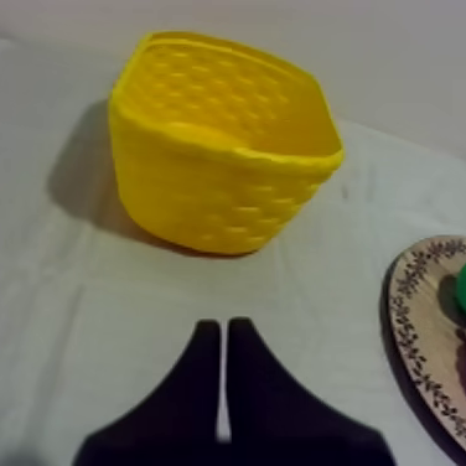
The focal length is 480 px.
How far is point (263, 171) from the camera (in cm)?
33.8
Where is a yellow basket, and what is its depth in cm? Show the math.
Position in the image: (187, 181)
Opposite edges: (109, 109), (320, 183)
Apparent span = sqrt((320 - 109)**2 + (183 - 109)**2) = 224 px
True span ~ 16.9 cm
Depth = focal length * true span / apparent span = 480 * 16.9 / 224 = 36.2 cm
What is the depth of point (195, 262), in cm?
40.2
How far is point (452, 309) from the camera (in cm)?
43.7
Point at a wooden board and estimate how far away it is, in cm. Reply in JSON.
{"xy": [433, 335], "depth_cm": 40.0}
